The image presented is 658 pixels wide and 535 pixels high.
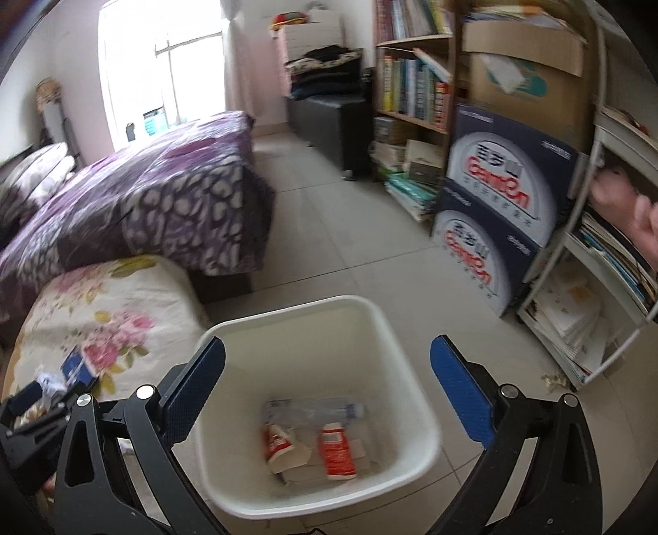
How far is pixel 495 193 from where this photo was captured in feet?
1.665

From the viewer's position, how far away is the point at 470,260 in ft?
2.119

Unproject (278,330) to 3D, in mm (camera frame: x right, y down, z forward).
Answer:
(-62, 76, 301)

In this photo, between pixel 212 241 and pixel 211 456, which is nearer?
pixel 211 456

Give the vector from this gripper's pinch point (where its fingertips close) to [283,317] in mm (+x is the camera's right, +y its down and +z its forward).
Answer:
(-56, 22, 167)

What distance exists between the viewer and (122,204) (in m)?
0.407

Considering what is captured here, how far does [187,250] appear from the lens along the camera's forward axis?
0.469 meters

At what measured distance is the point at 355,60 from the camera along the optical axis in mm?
1292

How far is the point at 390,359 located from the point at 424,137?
3.305ft

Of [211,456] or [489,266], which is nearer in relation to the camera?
[211,456]

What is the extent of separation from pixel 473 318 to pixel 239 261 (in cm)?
59.0

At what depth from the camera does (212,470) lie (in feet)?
0.529

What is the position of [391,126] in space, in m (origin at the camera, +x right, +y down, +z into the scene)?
(0.247, -0.567, 0.880)

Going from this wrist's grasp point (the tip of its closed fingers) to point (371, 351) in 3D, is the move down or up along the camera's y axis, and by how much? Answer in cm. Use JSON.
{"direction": "down", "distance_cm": 7.1}

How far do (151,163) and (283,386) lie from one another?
0.730 meters

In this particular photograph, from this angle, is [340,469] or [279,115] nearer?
[340,469]

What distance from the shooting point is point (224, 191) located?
45.9 cm

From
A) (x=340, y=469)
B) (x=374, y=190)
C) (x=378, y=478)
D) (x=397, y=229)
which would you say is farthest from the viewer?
(x=374, y=190)

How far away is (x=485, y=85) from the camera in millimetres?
410

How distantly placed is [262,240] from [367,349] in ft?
1.169

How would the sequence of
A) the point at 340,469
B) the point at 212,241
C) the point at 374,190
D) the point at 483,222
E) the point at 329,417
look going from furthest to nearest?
the point at 374,190 > the point at 483,222 > the point at 212,241 > the point at 329,417 > the point at 340,469

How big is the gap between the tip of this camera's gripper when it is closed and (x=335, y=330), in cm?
20.0

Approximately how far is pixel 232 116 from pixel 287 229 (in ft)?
2.850

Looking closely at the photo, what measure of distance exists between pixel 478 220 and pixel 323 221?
54.6cm

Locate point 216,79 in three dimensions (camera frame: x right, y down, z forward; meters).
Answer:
(-1.051, -1.773, 1.704)

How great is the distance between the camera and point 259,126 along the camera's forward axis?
6.775 feet

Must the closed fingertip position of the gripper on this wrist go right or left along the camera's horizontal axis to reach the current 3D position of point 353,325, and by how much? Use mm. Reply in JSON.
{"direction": "right", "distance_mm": 30}
